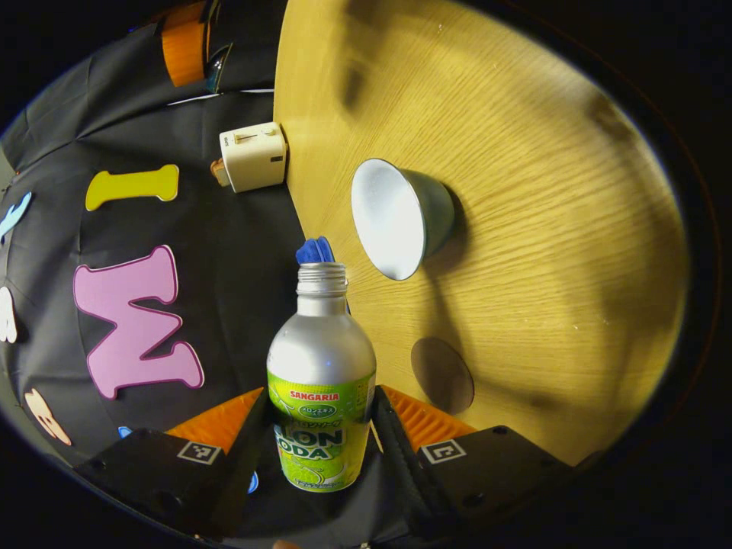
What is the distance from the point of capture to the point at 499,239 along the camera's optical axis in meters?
0.125

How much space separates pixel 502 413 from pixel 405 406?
103 millimetres

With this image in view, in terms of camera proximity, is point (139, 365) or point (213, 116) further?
point (213, 116)

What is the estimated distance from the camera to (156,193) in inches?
16.36

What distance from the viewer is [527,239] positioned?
0.354 feet

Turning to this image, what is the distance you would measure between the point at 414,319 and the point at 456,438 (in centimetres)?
16.2

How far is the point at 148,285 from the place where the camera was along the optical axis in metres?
0.356

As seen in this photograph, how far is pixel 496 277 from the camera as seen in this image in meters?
0.135

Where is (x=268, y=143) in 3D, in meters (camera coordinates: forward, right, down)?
(0.441, -0.202, -0.337)

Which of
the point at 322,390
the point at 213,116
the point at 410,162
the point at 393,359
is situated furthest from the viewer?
the point at 213,116

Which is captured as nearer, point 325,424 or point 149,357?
point 325,424

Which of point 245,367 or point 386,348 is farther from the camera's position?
point 245,367

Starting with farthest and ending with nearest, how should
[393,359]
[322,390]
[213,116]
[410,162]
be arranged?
[213,116]
[393,359]
[410,162]
[322,390]

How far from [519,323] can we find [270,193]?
2.003 feet

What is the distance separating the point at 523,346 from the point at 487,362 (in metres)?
0.040

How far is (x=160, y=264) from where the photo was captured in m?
0.381

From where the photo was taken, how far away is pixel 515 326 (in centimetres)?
12.9

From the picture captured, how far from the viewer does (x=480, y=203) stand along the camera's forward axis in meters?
0.128

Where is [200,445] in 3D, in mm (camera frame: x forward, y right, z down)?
(54, -59, 76)

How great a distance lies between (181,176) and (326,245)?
0.456m

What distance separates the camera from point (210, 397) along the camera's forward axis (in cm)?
36.7

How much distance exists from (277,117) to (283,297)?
51.4 centimetres

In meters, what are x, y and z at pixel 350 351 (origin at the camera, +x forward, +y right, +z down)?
(0.110, -0.006, 0.041)
